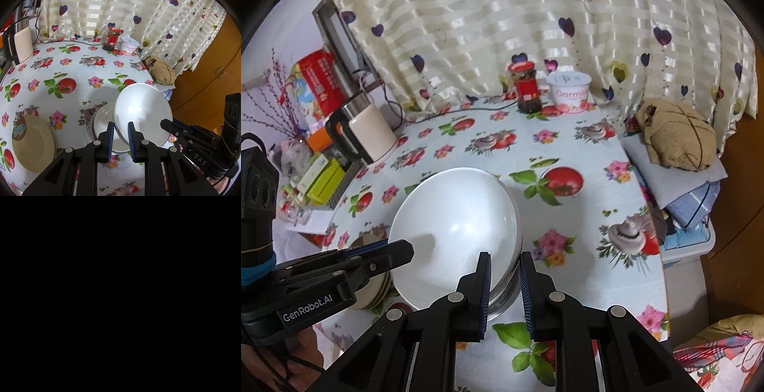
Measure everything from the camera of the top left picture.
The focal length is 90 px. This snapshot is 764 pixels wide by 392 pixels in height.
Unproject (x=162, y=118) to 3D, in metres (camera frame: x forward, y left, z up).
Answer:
(0.166, -0.083, -0.034)

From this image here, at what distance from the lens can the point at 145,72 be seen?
44.7cm

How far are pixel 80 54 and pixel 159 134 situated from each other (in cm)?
43.9

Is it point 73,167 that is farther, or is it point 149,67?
point 149,67

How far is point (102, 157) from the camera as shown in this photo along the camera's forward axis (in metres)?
0.07

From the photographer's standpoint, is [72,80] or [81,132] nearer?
[81,132]

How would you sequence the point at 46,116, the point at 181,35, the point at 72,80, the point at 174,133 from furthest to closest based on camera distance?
the point at 181,35
the point at 72,80
the point at 46,116
the point at 174,133

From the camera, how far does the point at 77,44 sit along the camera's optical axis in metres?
0.41

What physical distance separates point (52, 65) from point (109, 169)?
16.43 inches

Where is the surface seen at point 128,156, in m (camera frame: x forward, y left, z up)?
(0.225, -0.024, -0.153)

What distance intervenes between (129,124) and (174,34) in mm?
847

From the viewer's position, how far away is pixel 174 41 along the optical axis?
1.935ft

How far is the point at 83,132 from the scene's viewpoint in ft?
0.72

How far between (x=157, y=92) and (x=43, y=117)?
0.976 ft

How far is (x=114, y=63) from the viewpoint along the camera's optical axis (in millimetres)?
405

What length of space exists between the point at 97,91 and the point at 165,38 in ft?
2.34

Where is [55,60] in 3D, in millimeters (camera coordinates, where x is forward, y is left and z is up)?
(305, 280, 178)

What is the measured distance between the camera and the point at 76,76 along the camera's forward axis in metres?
0.30

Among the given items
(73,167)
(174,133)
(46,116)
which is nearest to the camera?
(73,167)

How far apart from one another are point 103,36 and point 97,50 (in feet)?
0.52

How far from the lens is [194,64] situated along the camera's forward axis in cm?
64.7

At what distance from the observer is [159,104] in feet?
0.57

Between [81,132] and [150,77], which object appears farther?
[150,77]
